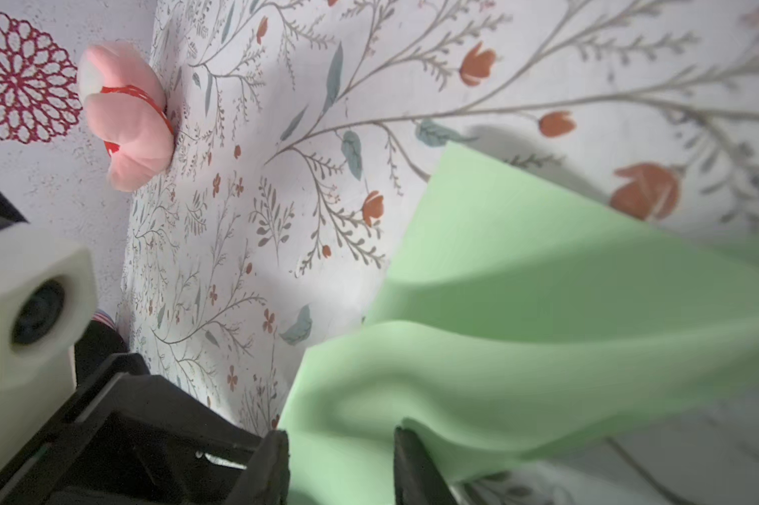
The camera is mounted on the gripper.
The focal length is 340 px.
The Euclidean distance from the gripper fingertips to the floral table cover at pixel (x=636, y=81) is 0.109 meters.
The distance from the fingertips to the pink plush is 0.351 meters.
